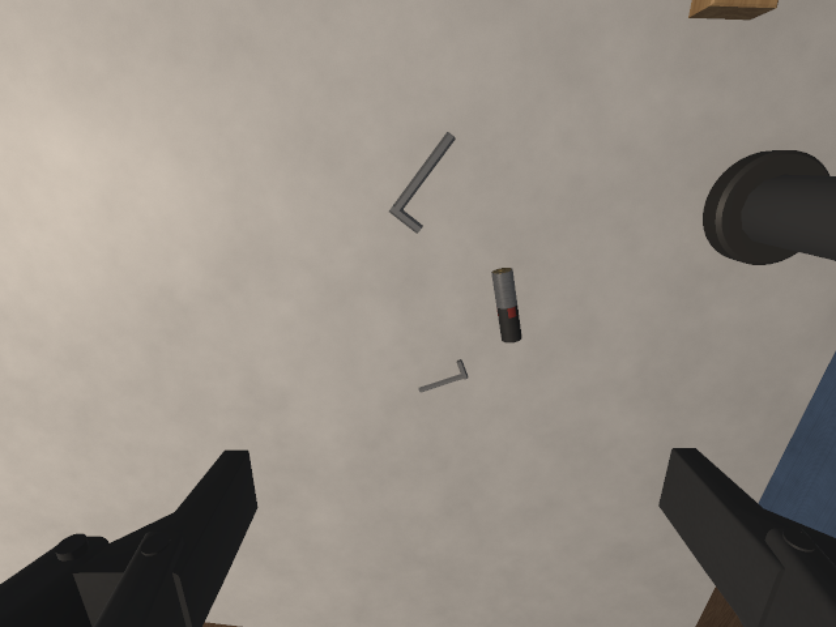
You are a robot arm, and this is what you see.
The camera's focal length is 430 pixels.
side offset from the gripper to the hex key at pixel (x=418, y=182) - 0.009 m to the left
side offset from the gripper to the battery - 0.068 m to the right
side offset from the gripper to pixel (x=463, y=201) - 0.029 m to the right
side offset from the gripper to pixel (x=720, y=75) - 0.222 m to the right
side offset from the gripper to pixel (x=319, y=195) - 0.092 m to the left
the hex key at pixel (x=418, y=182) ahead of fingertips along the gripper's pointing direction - 0.277 m
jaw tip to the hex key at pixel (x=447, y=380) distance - 0.303 m
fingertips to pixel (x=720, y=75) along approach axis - 0.281 m
